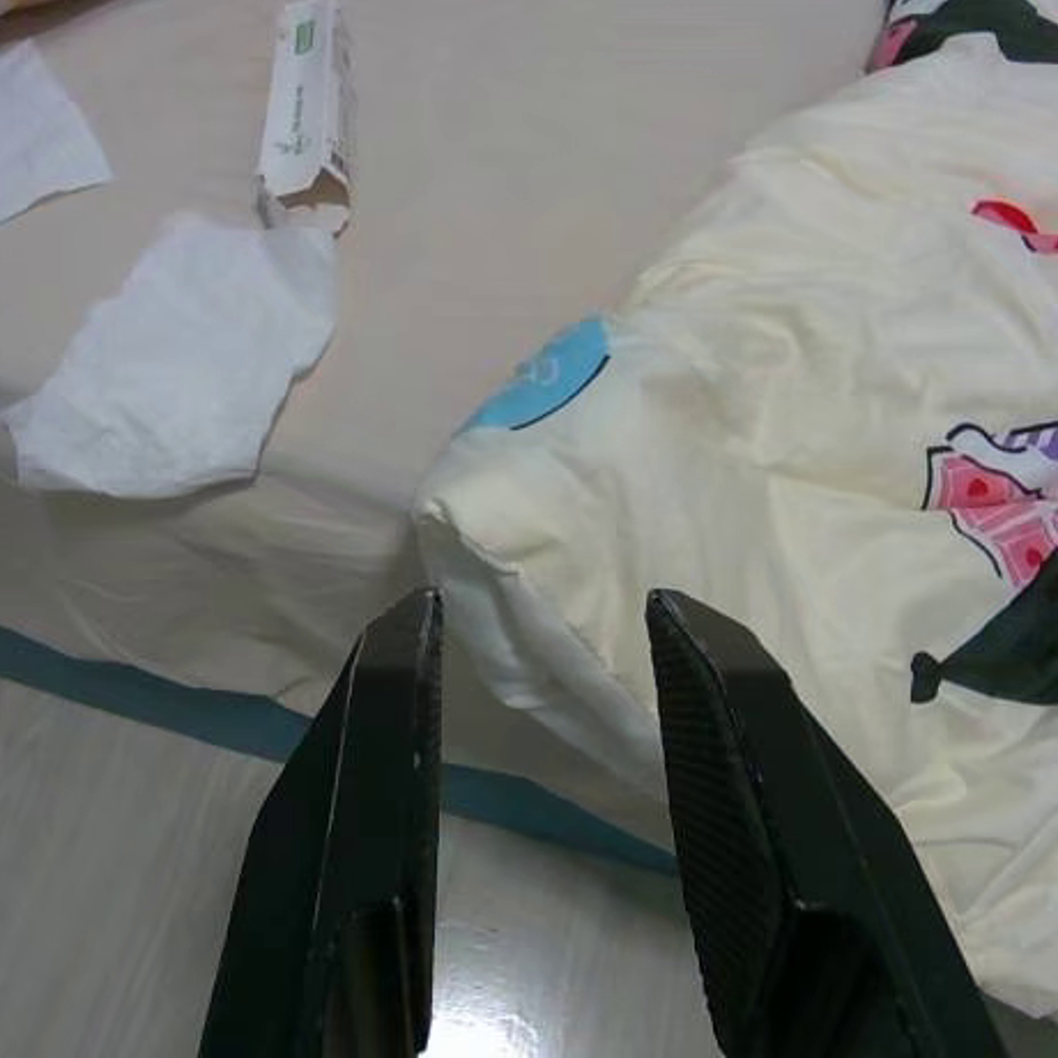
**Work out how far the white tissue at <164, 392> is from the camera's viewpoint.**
16.0 inches

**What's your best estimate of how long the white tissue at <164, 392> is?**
6.4 inches

